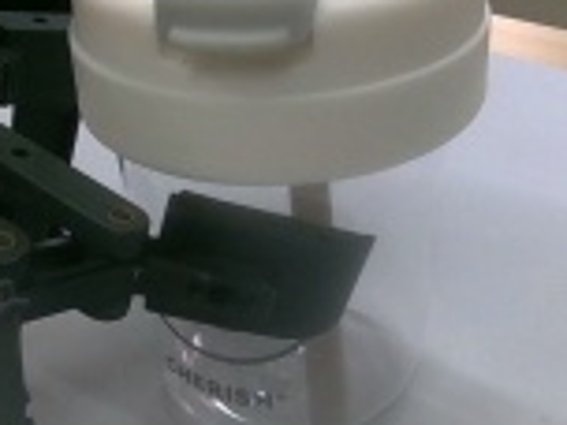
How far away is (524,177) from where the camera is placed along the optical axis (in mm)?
302

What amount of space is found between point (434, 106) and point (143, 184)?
0.182ft

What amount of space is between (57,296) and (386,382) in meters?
0.096

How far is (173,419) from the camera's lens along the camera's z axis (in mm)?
207

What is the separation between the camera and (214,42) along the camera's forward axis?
0.128 meters

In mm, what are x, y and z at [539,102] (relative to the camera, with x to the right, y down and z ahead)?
(108, -46, 351)

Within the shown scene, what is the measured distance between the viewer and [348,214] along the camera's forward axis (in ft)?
0.481

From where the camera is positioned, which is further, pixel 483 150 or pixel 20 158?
pixel 483 150

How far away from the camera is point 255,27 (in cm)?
12.8

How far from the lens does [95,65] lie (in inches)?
5.68

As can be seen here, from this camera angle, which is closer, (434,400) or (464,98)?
(464,98)

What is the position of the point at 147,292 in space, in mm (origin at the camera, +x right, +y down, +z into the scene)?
(-24, 14, 139)

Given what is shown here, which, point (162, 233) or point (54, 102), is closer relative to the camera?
point (162, 233)

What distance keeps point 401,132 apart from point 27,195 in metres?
0.063

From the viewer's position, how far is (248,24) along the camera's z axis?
0.420 ft

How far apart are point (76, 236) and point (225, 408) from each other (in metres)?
0.076

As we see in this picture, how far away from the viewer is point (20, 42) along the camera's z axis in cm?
18.3

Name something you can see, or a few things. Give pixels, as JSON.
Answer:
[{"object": "clear jar", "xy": [292, 367]}]
